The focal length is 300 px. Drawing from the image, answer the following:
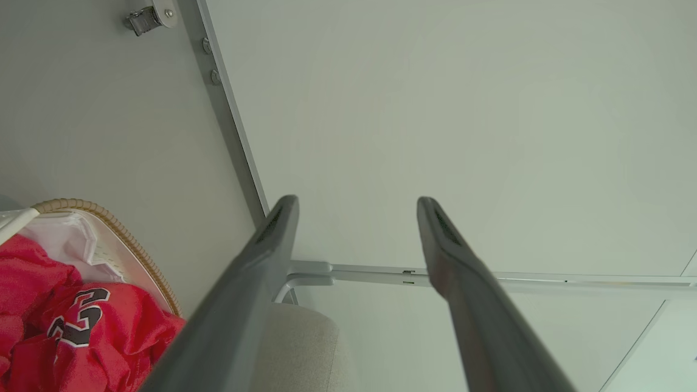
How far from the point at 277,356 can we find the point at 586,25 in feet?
2.786

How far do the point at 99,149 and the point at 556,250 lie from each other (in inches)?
40.25

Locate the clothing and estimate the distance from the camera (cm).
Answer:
(81, 338), 29.6 cm

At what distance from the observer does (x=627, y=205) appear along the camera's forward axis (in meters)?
0.651

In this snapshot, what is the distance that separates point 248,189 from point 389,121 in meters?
0.487

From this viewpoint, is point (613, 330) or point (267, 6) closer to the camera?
point (267, 6)

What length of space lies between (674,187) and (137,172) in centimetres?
108.4

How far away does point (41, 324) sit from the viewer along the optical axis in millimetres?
311

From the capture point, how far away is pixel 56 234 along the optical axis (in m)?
0.324

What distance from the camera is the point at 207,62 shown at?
0.709 m

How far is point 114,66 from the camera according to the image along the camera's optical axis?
1.581 feet

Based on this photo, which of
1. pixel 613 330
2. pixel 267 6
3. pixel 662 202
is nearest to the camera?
pixel 267 6

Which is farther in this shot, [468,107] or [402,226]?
[402,226]

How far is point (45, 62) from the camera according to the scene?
382mm

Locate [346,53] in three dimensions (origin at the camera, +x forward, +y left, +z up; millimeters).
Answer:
(588, 2, 286)

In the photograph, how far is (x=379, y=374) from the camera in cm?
130.0

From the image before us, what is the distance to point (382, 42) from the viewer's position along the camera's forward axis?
0.566 m

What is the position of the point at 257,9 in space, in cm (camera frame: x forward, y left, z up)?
(57.0, 17.8, 36.8)
